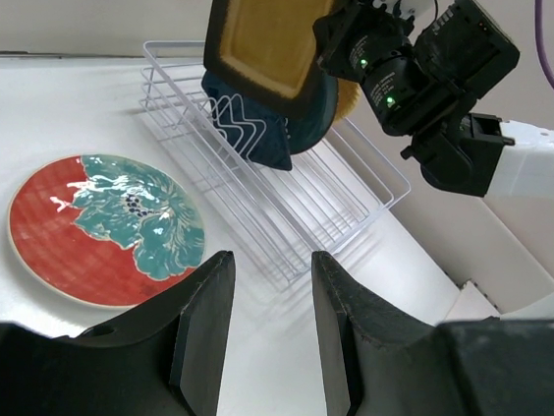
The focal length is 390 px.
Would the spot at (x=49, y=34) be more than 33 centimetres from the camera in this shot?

Yes.

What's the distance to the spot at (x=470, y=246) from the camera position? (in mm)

Close to 782 millimetres.

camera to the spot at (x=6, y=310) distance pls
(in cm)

Roughly 36.6 centimetres.

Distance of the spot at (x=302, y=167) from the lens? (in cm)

The spot at (x=302, y=167) sits about 75.7 centimetres away.

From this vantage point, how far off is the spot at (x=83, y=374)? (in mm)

Roughly 47 millimetres from the viewpoint.

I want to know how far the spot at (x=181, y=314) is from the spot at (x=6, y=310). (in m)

Around 0.375 metres.

